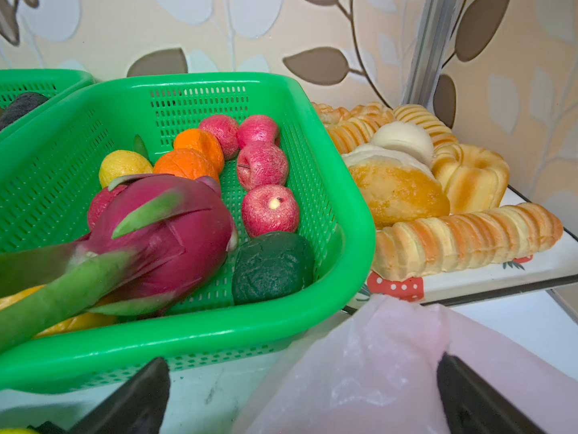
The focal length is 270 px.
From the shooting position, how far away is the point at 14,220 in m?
0.211

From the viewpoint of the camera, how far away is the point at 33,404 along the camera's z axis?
0.180 metres

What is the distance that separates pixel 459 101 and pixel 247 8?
13.42 inches

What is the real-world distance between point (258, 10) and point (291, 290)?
395 millimetres

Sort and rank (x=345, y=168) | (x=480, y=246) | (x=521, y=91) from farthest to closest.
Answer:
(x=521, y=91) → (x=480, y=246) → (x=345, y=168)

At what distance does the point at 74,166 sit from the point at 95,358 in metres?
0.246

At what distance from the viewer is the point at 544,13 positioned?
0.272 metres

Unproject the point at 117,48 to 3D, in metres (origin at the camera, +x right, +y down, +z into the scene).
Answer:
(-0.243, -0.225, 0.402)

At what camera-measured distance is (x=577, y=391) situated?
0.552 feet

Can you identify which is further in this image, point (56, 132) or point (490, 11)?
point (490, 11)

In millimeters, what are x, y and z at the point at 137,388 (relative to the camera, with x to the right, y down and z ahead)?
(-45, 48, 84)

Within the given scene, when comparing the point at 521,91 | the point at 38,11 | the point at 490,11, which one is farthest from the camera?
the point at 38,11

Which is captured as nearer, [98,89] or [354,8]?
[98,89]

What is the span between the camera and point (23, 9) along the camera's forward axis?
36.8 centimetres

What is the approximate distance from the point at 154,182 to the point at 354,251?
0.136m

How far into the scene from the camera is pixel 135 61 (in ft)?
1.357

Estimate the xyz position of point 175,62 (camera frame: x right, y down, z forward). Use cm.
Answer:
(-16.9, -21.8, 42.0)

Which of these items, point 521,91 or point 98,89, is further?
point 98,89

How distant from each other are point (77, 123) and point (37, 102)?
0.465 feet

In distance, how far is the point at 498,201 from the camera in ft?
0.933

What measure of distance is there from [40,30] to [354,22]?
0.436m

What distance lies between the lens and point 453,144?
0.320 metres

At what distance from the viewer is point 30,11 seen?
0.370 metres
